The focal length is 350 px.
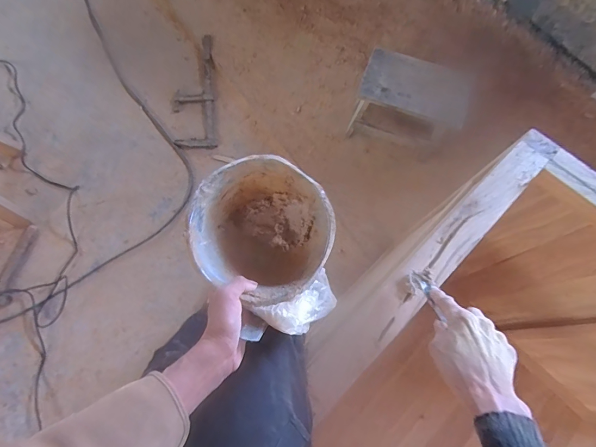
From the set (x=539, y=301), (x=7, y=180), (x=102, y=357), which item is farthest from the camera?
(x=7, y=180)

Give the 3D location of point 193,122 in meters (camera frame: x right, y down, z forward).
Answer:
(-0.439, -0.423, 1.430)

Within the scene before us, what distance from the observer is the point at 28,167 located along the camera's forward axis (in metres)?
1.230

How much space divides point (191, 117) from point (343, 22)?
0.820 meters

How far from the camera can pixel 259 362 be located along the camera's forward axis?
0.431 metres

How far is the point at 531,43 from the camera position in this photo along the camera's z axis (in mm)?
1666

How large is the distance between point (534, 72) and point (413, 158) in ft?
2.527

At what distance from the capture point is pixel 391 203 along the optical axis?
53.76 inches

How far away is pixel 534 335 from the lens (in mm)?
1076

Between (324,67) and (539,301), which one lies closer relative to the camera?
(539,301)

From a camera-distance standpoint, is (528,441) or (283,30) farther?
(283,30)

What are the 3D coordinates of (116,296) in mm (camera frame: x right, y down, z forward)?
(-617, 245, 1136)

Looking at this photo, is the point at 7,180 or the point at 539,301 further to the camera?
the point at 7,180

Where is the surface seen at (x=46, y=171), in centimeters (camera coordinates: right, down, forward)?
(-95.4, -19.9, 124.7)

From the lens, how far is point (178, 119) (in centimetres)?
142.6

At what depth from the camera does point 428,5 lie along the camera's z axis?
1.768 meters

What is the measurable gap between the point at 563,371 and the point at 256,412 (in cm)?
109.8

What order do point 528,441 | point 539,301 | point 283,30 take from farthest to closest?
point 283,30, point 539,301, point 528,441

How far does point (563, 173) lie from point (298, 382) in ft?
1.891

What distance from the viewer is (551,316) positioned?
3.139 feet

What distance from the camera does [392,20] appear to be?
1.713 m

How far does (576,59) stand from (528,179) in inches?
53.86

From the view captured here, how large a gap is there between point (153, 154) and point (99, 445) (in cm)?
123.3
